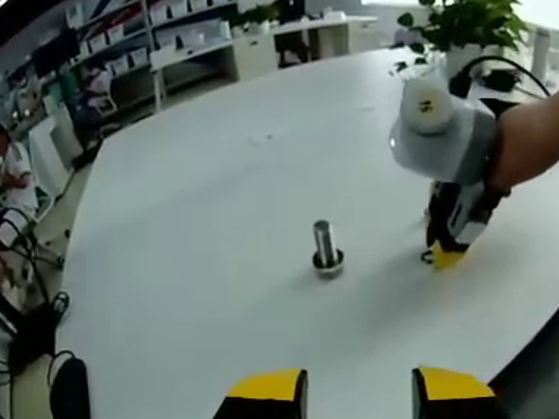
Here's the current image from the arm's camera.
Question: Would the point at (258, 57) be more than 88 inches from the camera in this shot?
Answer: Yes.

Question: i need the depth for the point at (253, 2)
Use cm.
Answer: About 434.4 centimetres.

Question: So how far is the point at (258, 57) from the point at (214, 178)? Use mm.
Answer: It's about 2631 millimetres.

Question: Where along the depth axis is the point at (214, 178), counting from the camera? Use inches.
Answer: Its depth is about 22.7 inches.

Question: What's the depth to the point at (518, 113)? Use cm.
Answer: About 18.5 centimetres from the camera.

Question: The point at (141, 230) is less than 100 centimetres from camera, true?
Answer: Yes.

